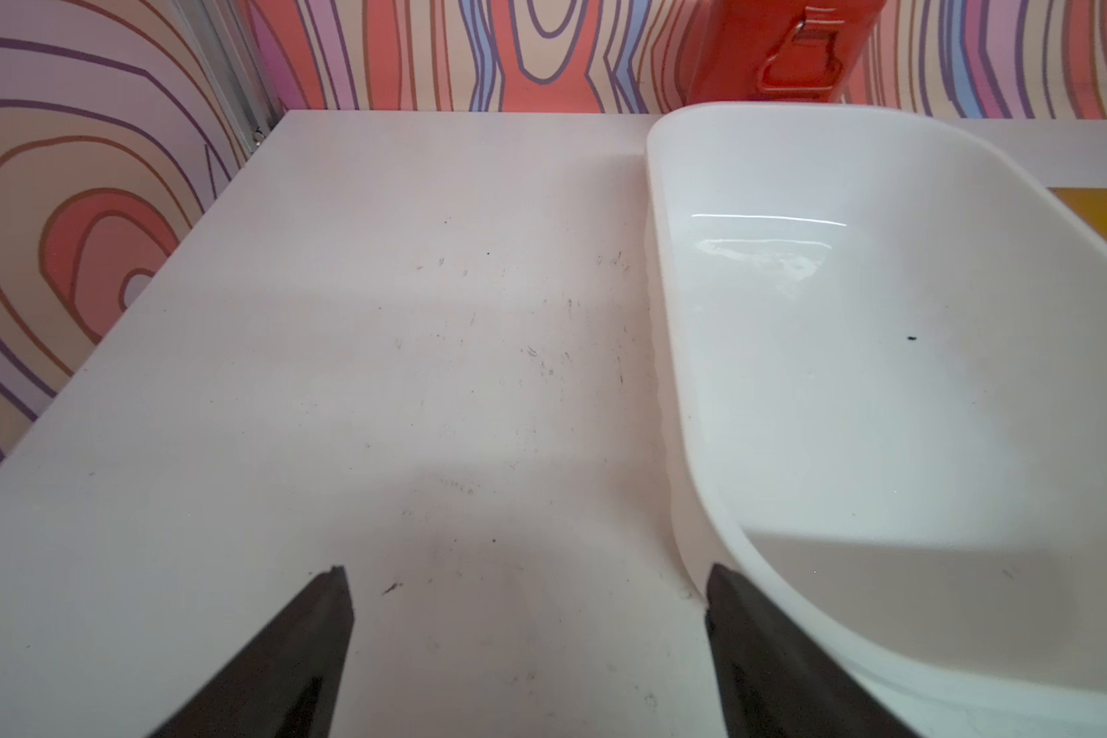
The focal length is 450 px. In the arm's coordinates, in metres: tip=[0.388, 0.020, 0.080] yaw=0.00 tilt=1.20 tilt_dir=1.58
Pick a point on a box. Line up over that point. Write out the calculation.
Box: pixel (849, 367)
Going straight down, the gripper lands at: (526, 657)
Offset right in the image ≈ 0.154 m
Offset up in the image ≈ 0.107 m
Image right, in the arm's axes = (cos(yaw), sin(yaw)) = (cos(0.00), sin(0.00)) = (1.000, 0.000)
Image up, in the arm's axes = (-sin(yaw), cos(yaw)) = (0.000, 1.000)
Move = offset right * image right + offset up * image up = 0.154 * (1.000, 0.000) + 0.107 * (0.000, 1.000) = (0.154, 0.107) m
Goal = tip + move = (0.388, 0.020) + (0.154, 0.107) = (0.542, 0.127) m
Length of the move = sqrt(0.154^2 + 0.107^2) = 0.188 m
Already lined up (within 0.02 m)? 0.188 >= 0.02, so no
